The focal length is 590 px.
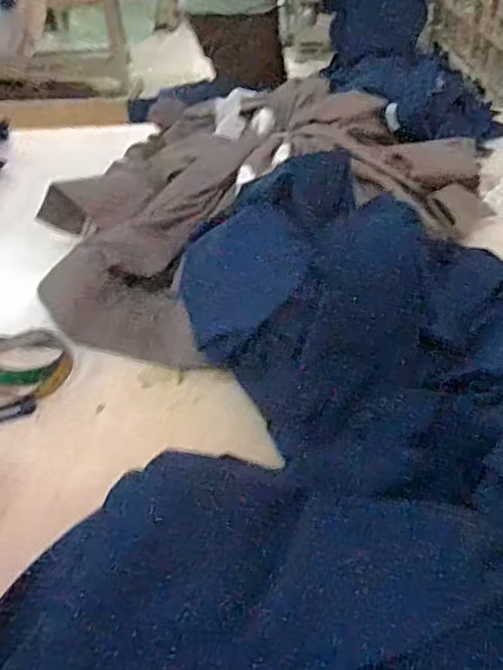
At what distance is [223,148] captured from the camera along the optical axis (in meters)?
0.771

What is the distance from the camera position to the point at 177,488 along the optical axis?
44.5 centimetres

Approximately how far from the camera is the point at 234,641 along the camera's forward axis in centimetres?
42.0

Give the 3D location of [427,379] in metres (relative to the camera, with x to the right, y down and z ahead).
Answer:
(0.174, 0.042, 0.545)

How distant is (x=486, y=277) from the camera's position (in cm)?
60.9

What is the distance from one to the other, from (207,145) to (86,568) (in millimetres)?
532

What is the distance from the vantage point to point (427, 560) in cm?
41.7

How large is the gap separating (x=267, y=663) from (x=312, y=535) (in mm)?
83

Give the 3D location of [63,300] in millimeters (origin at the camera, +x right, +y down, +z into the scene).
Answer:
(-202, -46, 754)

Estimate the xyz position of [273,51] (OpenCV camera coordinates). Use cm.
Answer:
(7.9, -83.6, 169.1)

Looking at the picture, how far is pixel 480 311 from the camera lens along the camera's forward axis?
57.6 centimetres

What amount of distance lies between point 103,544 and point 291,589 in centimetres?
12.8

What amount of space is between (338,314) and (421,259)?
12.1 cm

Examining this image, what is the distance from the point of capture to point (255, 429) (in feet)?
1.964

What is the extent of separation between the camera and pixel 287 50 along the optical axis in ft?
5.625

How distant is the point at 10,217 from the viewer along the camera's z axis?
98.5cm

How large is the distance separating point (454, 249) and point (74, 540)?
0.472 metres
